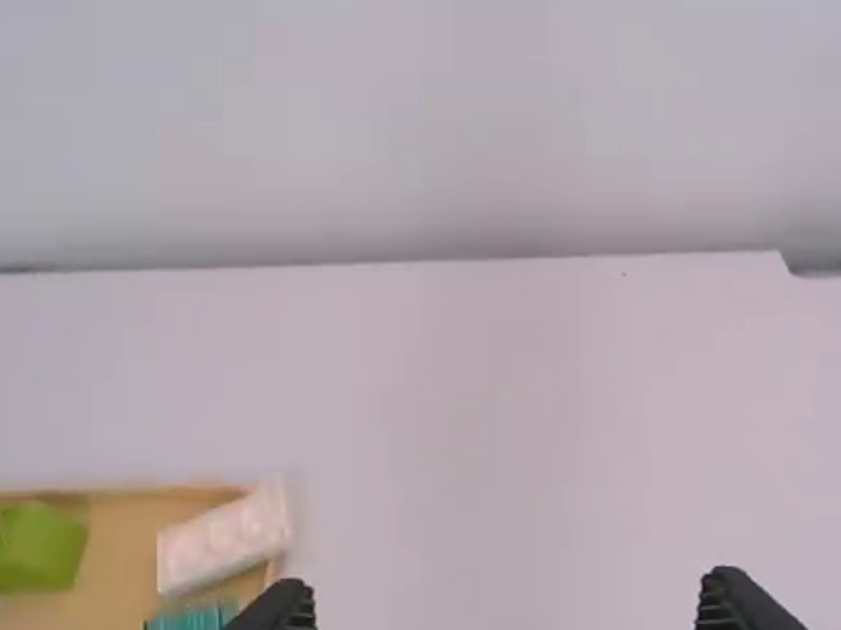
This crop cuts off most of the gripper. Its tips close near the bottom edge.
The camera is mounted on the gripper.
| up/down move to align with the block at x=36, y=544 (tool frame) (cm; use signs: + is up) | -17.6 |
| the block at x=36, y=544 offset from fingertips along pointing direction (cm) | 21.2 |
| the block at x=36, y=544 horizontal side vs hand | left |
